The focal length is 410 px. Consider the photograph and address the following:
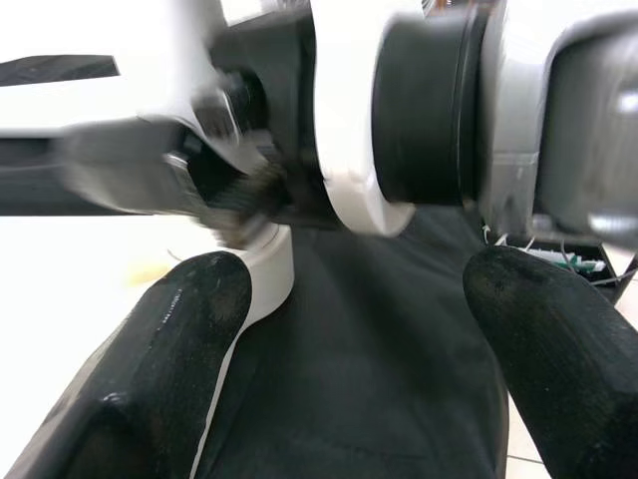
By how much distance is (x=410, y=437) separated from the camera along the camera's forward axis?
0.446 ft

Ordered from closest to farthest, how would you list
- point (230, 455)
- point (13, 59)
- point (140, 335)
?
point (140, 335) → point (230, 455) → point (13, 59)

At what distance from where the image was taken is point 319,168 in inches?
3.17

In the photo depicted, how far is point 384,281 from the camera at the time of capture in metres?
0.194

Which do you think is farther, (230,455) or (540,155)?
(230,455)

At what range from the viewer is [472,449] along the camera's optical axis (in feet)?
0.436

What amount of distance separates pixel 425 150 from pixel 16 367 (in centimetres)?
17.6

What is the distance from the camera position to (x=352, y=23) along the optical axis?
71 mm

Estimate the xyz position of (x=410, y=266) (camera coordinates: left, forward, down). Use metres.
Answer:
(-0.043, 0.201, 0.014)

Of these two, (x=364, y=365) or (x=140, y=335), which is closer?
(x=140, y=335)

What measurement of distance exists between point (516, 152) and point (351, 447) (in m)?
0.111

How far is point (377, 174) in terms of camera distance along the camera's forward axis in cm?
7.9

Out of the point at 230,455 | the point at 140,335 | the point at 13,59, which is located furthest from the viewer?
the point at 13,59

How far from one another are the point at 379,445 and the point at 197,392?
0.293 ft

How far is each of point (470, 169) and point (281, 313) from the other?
12.8 cm

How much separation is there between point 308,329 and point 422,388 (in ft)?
0.173

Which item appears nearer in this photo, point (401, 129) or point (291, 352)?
point (401, 129)

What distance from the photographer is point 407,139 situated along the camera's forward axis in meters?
0.073

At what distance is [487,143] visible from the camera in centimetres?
6.9

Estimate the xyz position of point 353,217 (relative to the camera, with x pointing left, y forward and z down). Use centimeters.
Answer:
(-0.6, 8.3, -0.4)

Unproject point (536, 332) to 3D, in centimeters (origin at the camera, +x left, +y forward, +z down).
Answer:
(-3.7, 7.0, 1.6)

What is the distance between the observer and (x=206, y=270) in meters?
0.085

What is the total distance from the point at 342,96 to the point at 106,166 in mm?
52
